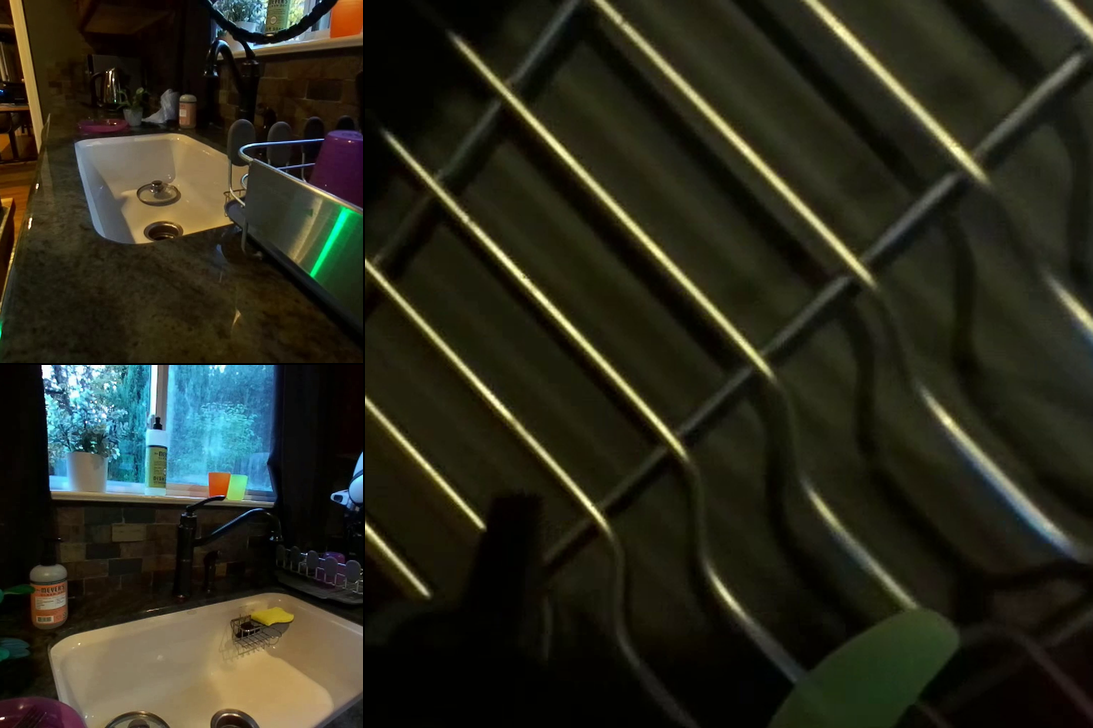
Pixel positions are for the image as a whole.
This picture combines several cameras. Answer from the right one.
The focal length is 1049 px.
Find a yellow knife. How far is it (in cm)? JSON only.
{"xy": [859, 694], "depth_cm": 21.1}
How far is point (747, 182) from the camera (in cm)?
24.3
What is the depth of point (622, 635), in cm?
29.4
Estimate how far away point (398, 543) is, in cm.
31.1
